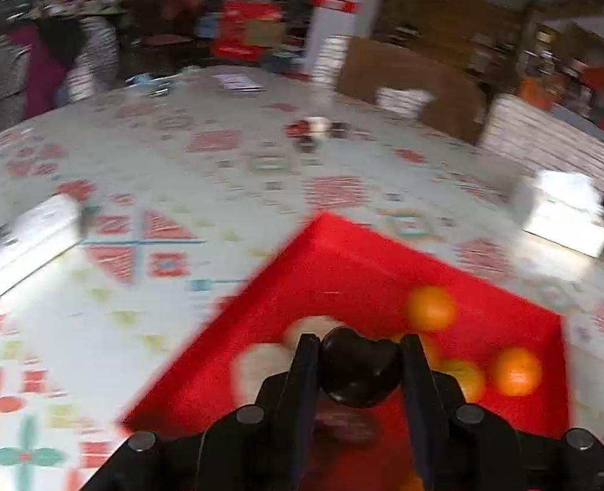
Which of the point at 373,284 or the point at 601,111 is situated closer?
the point at 373,284

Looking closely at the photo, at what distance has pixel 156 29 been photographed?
9.273 ft

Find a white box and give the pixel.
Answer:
(18, 257)

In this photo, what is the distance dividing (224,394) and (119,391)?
66 millimetres

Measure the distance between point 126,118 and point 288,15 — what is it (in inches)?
100.32

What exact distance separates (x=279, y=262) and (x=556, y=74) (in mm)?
3188

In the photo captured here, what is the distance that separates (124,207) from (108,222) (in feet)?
0.09

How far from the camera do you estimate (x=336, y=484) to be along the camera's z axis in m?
0.16

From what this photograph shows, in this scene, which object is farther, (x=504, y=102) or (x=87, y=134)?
(x=504, y=102)

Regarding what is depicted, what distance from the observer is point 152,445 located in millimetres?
67

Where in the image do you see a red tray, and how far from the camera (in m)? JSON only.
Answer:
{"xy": [339, 265], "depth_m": 0.305}

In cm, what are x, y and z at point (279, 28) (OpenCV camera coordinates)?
(-23.1, -163.7, 241.5)

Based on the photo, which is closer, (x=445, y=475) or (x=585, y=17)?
(x=445, y=475)

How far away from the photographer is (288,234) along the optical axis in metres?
0.34

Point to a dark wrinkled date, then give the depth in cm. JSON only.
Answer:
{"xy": [359, 366], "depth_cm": 10.7}

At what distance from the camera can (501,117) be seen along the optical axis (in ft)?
2.70

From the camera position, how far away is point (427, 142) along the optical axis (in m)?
0.64

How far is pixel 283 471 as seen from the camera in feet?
0.21

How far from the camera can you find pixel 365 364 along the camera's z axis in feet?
0.35

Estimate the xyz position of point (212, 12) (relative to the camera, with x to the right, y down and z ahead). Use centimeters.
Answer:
(-99.1, -230.7, 304.0)
